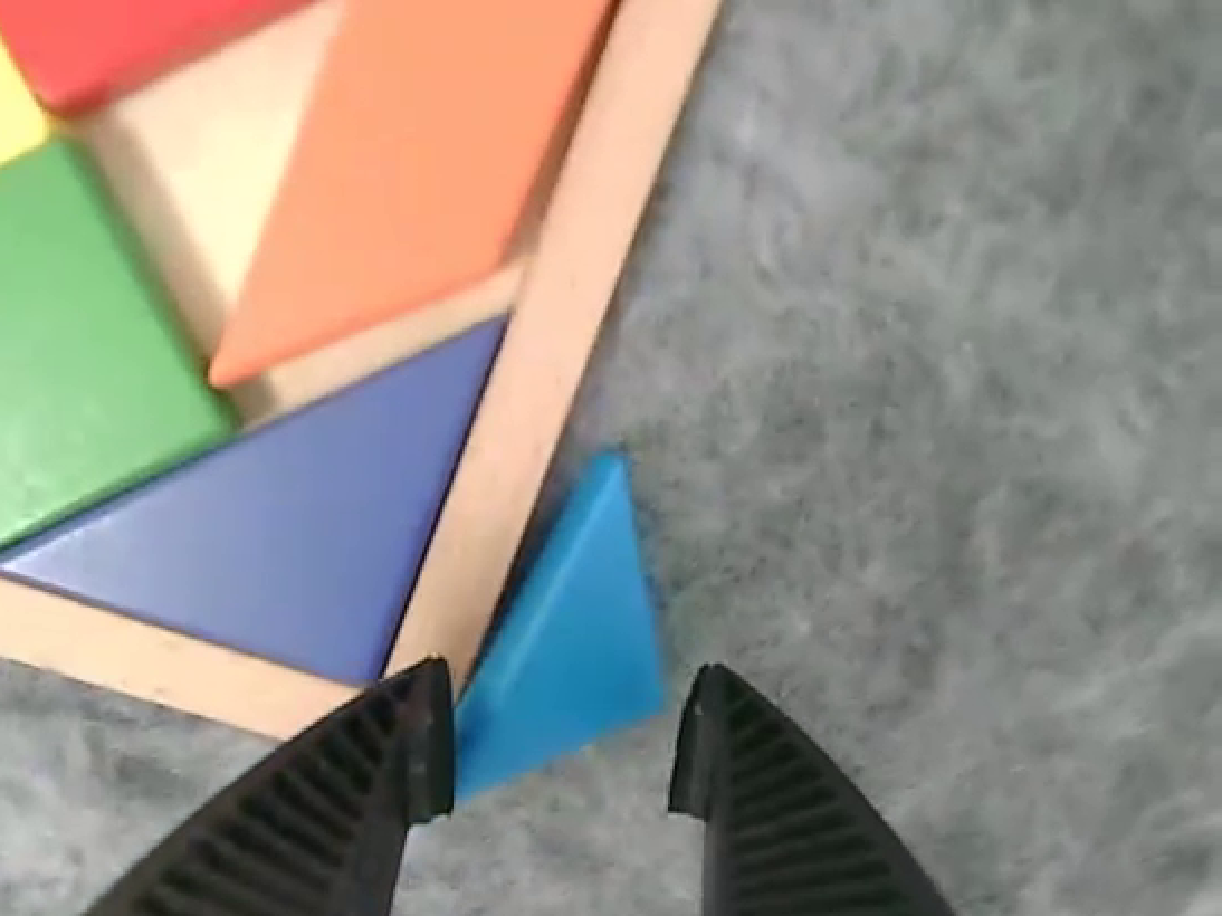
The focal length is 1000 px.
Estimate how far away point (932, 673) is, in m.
0.137
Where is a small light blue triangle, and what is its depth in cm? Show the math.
Location: (564, 640)
Edges: (509, 610), (663, 692)
Span in pixels = √((663 - 509)² + (692 - 610)²) = 174 px
Actual span ≈ 2.2 cm
Depth = focal length · actual span / span in pixels = 1000 · 2.2 / 174 = 12.6 cm
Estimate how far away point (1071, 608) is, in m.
0.135
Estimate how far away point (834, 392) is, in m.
0.127
